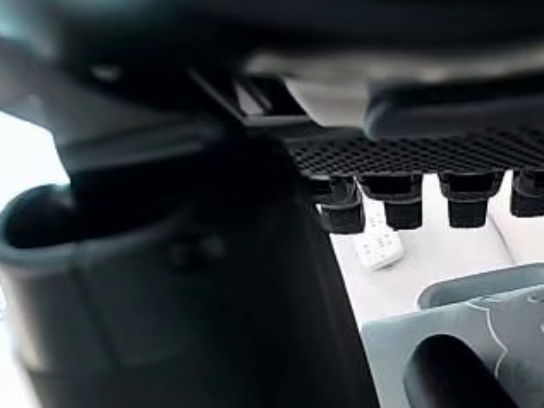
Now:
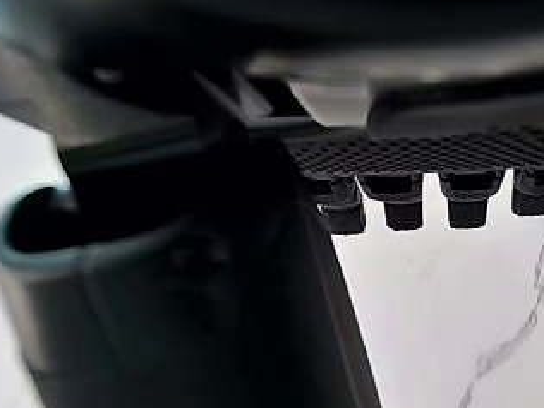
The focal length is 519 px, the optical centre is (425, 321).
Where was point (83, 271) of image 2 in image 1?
on the gripper
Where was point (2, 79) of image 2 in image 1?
on the gripper
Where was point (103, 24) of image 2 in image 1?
on the gripper
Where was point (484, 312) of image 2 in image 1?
out of view
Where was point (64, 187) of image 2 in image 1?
on the gripper
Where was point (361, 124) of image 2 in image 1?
on the gripper
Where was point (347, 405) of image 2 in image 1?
on the gripper
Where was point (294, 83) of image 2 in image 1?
on the gripper
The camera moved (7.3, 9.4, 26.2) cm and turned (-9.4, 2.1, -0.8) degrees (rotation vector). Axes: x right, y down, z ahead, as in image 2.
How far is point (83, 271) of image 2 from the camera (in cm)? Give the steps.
In image 1: it moves with the camera, so can't triangulate
Depth ≈ 4.4 cm
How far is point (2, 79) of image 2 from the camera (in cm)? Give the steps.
In image 1: it moves with the camera, so can't triangulate
Depth ≈ 5.1 cm
